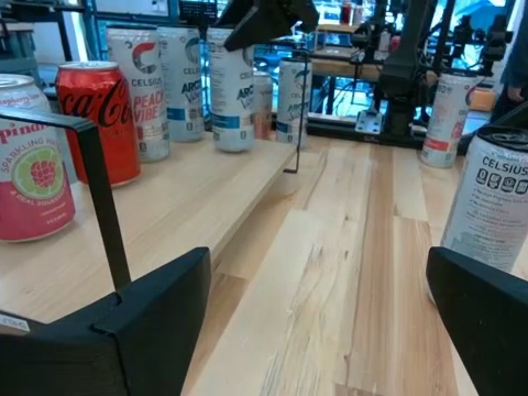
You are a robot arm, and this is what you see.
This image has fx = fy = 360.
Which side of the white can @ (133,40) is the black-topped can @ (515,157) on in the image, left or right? right
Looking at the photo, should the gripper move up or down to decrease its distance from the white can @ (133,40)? up
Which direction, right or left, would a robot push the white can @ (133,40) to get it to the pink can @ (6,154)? left
